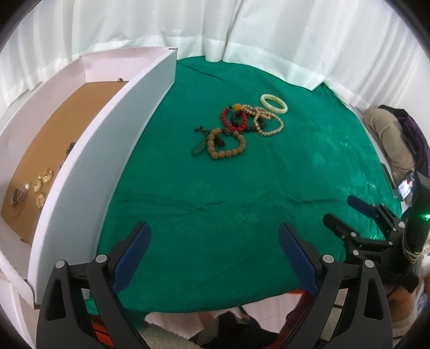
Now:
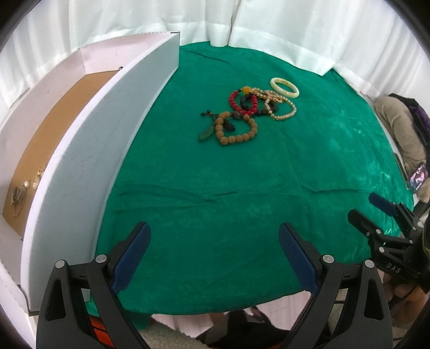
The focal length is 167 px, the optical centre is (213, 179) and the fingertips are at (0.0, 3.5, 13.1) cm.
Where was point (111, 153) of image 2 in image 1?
[113, 163]
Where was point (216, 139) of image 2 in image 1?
[207, 154]
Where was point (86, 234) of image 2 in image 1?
[89, 236]
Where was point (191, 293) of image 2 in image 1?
[185, 292]
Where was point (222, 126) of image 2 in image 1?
[214, 142]
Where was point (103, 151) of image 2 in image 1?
[107, 161]
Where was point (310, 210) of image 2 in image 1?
[293, 219]
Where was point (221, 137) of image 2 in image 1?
[212, 152]
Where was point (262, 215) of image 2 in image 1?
[248, 223]
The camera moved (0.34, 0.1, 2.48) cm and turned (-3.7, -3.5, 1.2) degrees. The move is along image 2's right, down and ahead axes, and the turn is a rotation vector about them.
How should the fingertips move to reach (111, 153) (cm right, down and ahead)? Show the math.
In image 1: (113, 163)
Lens distortion: too large to triangulate
Depth ≈ 17.3 cm
Right of the camera ≈ -12.3 cm
Down from the camera ≈ -3.1 cm
From the fingertips = (right, down, depth) - fingertips = (-12.3, -3.1, 17.3) - (0.0, 3.5, 13.1) = (-12.3, -6.6, 4.2) cm
Between the fingers? no
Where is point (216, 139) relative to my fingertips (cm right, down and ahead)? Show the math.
In image 1: (207, 154)
Lens distortion: small
Without the rotation = (207, 154) rotated by (3.7, 3.5, -1.2) degrees = (217, 143)
Parallax in y = 143 - 139 = 4 px, too small to triangulate
Depth ≈ 24.3 cm
Right of the camera = (x - centre x) · depth / focal length = (216 - 213) · 24.3 / 167 = 0.4 cm
Down from the camera = (y - centre y) · depth / focal length = (139 - 179) · 24.3 / 167 = -5.8 cm
From the fingertips = (right, down, depth) - fingertips = (0.4, -5.8, 24.3) - (0.0, 3.5, 13.1) = (0.4, -9.3, 11.2) cm
Between the fingers? no
